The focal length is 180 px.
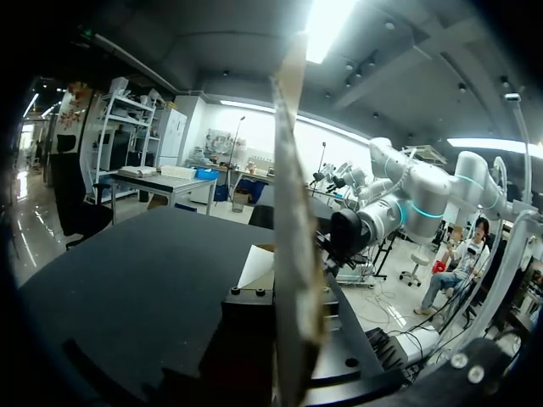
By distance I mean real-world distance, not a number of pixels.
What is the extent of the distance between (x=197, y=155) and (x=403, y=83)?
4.857 meters

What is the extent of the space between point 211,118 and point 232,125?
25.49 inches

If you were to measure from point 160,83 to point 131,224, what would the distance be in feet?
13.408

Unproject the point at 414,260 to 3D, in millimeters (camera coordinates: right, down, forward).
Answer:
(1849, 697, 1861)

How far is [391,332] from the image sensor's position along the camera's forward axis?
3.330 feet

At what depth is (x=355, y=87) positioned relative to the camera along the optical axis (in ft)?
8.177

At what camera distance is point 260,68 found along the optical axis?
299.3cm

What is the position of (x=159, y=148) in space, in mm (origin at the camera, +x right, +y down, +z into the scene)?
(-2445, -1244, 2861)

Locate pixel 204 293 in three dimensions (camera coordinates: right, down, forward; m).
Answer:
(-0.146, 0.162, 0.296)

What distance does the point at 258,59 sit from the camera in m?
2.648

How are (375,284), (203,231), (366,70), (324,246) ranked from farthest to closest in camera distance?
1. (366,70)
2. (375,284)
3. (203,231)
4. (324,246)

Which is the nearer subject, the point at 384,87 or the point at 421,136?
the point at 384,87

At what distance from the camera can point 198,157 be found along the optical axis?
4.066 meters

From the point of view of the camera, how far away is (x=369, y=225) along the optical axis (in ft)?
1.261

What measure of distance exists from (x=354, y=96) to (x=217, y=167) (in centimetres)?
353.9

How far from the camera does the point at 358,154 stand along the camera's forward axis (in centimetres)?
478.4

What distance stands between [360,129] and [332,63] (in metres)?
2.221

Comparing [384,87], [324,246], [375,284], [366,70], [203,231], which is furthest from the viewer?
[384,87]

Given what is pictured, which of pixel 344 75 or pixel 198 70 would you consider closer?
pixel 344 75

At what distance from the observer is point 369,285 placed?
1.774 meters

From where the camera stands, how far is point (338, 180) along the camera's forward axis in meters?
1.436

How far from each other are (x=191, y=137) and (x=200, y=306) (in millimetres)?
4638
